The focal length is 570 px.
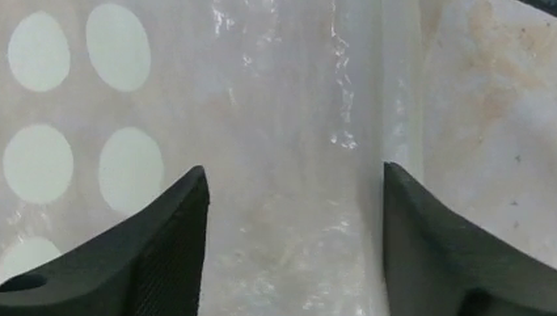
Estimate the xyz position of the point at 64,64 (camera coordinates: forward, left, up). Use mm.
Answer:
(248, 94, 41)

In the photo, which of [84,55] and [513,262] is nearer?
[513,262]

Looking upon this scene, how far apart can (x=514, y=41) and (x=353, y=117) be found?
76 millimetres

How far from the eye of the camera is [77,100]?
0.810 feet

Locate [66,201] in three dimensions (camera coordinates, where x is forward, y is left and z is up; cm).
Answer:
(24.3, 8.9, -1.8)

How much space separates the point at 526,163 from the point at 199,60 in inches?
5.65

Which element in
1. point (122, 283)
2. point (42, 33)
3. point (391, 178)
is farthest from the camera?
point (42, 33)

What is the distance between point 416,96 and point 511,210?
0.198 feet

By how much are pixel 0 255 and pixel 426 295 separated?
0.685 ft

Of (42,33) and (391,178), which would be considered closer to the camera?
(391,178)

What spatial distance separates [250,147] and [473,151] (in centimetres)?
9.3

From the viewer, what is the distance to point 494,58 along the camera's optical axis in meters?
0.23

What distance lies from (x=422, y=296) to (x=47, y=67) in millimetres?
208

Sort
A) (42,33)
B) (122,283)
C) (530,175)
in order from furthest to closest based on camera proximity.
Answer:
(42,33)
(530,175)
(122,283)

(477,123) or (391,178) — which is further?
(477,123)

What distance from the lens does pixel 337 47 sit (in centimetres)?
23.8

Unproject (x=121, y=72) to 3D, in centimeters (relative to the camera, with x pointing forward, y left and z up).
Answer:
(24.6, 6.8, 3.7)

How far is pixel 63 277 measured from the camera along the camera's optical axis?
0.265ft

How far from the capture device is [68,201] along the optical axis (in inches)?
9.58

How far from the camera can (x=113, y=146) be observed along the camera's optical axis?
244mm

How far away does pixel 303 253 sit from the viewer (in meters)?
0.24

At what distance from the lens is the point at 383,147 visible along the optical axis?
0.23 metres

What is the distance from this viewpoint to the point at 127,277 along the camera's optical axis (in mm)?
81
